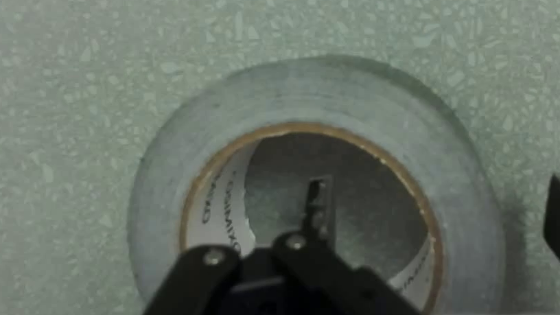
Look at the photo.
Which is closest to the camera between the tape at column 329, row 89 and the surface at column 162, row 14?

the tape at column 329, row 89

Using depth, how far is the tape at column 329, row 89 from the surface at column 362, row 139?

approximately 1.7 centimeters

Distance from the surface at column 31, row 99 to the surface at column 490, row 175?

approximately 19.4 centimeters

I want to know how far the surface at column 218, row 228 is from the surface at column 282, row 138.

approximately 4.3 centimeters

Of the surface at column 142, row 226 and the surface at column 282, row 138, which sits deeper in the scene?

the surface at column 282, row 138

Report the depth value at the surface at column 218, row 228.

approximately 18.9 centimeters

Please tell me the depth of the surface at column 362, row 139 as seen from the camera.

approximately 13.9 centimeters

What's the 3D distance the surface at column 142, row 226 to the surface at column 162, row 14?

approximately 8.7 centimeters

